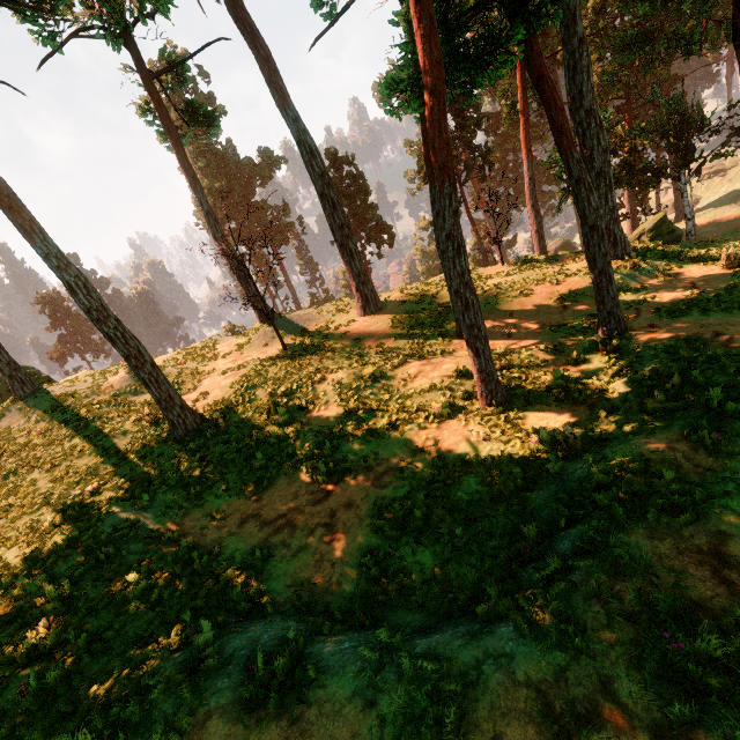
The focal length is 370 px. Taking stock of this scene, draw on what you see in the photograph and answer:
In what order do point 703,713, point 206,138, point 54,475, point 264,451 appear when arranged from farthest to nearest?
point 206,138
point 54,475
point 264,451
point 703,713

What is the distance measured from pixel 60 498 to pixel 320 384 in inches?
363

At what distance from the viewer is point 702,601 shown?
4465 millimetres

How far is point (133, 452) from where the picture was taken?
13.6m

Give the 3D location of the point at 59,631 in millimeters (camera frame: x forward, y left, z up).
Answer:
(7258, 6090, -5137)

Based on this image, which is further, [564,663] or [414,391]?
[414,391]

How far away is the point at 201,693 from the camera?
5.22 meters

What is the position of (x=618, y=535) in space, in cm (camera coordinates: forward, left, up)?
(539, -361, -242)

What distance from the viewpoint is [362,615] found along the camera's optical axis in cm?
646

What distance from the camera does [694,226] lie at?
30.3 meters

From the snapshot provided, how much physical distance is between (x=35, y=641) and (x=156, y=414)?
9.65m

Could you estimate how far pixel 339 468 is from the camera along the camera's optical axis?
10617 mm

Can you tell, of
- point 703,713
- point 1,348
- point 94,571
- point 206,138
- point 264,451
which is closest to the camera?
point 703,713

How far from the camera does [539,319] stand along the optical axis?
15.4 m

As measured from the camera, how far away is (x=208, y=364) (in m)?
19.8

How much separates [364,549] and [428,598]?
1856 millimetres

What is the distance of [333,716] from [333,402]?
935 cm

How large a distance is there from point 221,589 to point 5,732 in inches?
131

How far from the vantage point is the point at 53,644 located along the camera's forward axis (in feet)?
22.6

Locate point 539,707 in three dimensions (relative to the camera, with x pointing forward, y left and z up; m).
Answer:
(4.08, -1.87, -3.71)

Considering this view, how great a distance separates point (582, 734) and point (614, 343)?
1036 centimetres

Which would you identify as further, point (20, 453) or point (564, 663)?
point (20, 453)
